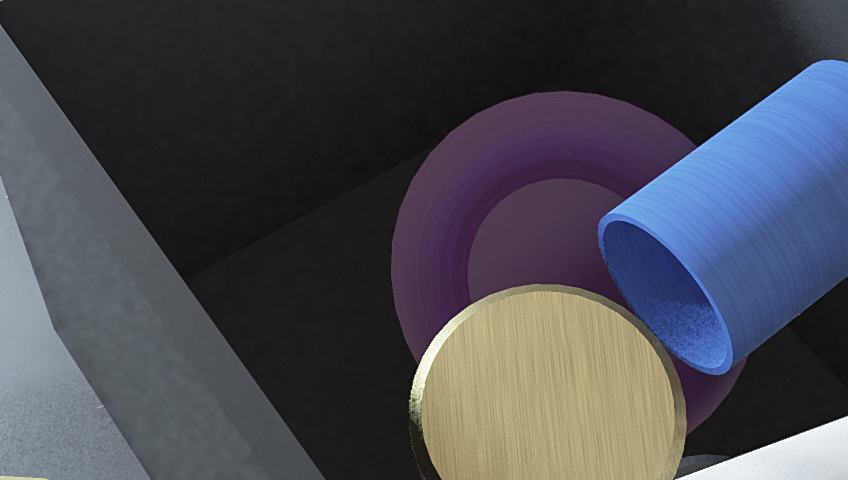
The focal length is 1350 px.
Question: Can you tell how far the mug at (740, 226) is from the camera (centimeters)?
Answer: About 45.1 cm.

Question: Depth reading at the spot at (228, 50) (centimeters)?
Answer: About 53.9 cm.

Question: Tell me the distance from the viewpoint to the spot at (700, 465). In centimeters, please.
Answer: About 46.2 cm.

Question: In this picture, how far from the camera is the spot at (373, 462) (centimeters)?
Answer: About 59.8 cm.

